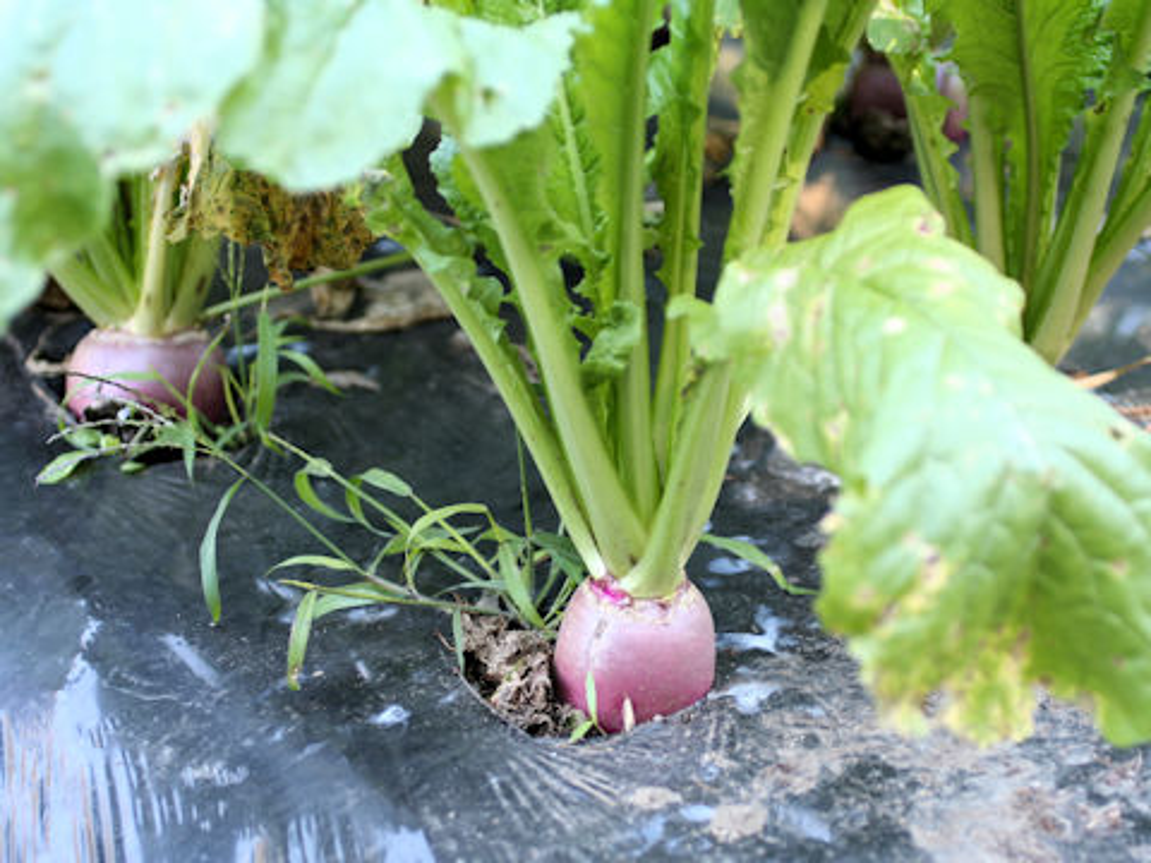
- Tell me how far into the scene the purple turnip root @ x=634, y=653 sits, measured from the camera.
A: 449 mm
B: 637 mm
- B: 637 mm
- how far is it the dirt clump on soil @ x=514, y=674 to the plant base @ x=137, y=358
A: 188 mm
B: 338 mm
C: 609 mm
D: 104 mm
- B: 338 mm
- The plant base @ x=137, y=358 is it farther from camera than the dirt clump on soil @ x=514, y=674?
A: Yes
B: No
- A: Yes
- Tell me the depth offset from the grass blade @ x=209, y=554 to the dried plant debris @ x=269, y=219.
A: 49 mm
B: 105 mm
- B: 105 mm
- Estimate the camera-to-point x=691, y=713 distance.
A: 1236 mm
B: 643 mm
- B: 643 mm
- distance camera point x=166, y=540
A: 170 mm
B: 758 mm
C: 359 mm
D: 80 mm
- B: 758 mm
